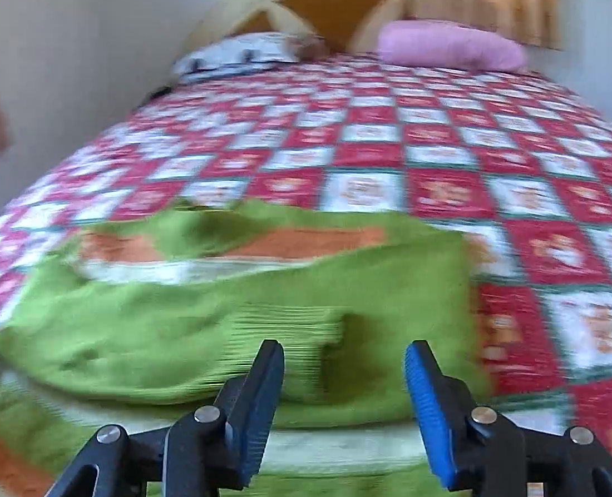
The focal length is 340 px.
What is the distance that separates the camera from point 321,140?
50.0 cm

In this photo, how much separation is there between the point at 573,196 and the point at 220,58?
4.679 feet

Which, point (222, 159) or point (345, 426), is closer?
point (345, 426)

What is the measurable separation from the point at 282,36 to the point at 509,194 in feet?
4.23

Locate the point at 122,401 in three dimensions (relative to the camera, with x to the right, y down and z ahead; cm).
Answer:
(-11.7, 9.3, 17.7)

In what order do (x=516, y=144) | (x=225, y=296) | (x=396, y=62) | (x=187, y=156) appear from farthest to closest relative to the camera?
(x=396, y=62) > (x=187, y=156) > (x=516, y=144) > (x=225, y=296)

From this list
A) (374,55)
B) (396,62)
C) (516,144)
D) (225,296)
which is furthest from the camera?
(374,55)

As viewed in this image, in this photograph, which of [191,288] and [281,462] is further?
[191,288]

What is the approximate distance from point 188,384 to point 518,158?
46.5 cm

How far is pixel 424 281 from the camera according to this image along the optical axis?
217mm

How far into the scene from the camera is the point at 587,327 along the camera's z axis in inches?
6.92

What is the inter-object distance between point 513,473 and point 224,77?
4.979 ft

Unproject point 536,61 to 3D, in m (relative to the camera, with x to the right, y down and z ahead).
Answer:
(1.116, -0.962, 1.236)

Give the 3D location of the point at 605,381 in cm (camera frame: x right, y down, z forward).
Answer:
(18.3, 8.2, 13.9)

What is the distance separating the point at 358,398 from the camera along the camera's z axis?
0.16 meters

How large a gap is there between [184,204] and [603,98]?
209.8cm

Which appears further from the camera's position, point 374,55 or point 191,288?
point 374,55

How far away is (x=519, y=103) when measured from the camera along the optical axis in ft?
2.04

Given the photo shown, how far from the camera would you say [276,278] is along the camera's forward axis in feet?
0.81

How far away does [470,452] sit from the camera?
0.06 meters

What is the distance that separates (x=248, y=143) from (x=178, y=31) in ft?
5.22

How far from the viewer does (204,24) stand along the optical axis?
1494 mm

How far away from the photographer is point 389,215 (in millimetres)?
297
